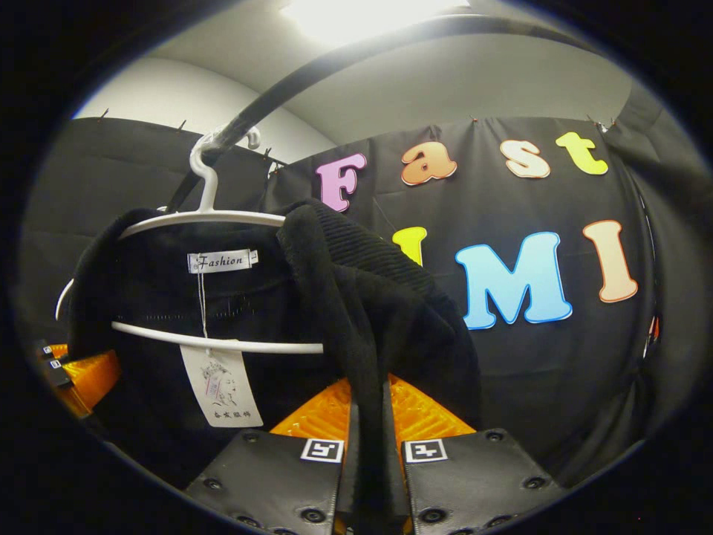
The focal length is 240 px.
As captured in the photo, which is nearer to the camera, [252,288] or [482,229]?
[252,288]

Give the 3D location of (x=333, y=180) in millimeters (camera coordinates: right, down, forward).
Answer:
(-107, -442, 1006)

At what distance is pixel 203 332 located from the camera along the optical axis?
0.453 feet

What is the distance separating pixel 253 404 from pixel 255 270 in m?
0.118

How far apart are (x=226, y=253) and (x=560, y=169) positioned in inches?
39.57

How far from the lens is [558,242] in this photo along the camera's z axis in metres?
0.521

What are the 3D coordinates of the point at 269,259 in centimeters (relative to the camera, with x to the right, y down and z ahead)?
(-6.2, -0.7, 16.2)

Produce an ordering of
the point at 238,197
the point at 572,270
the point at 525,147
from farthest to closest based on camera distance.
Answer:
the point at 238,197 → the point at 525,147 → the point at 572,270

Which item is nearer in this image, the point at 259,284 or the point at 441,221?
the point at 259,284

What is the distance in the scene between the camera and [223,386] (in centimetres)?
13.7

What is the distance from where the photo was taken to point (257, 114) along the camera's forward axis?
0.124 m

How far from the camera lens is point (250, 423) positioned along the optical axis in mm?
137

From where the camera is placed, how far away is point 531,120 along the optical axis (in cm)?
63.7

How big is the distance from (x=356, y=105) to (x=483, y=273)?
7.434ft

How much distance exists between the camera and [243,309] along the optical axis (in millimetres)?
153

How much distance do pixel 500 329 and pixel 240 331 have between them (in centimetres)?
62.1

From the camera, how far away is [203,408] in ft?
0.409

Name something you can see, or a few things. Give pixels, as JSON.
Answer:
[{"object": "white hanger", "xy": [207, 215]}]
